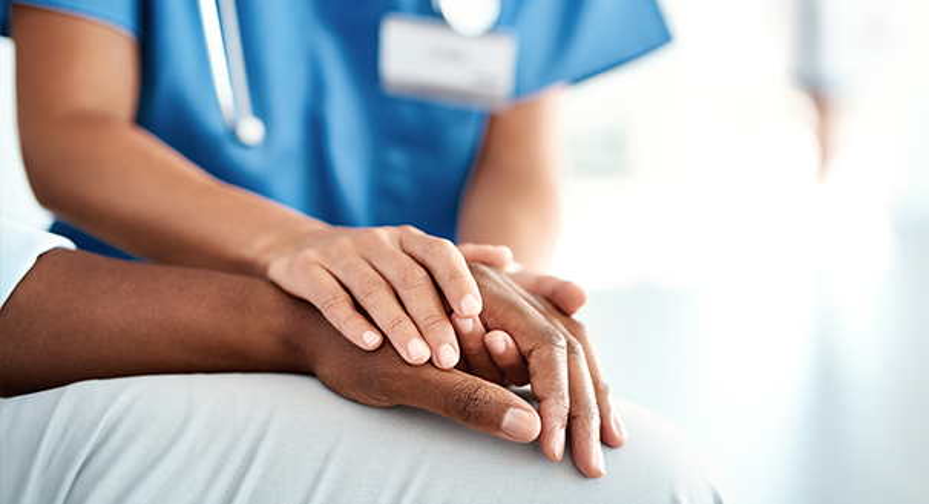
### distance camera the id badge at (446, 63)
540 mm

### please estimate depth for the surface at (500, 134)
584 mm

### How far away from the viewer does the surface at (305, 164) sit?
509 mm

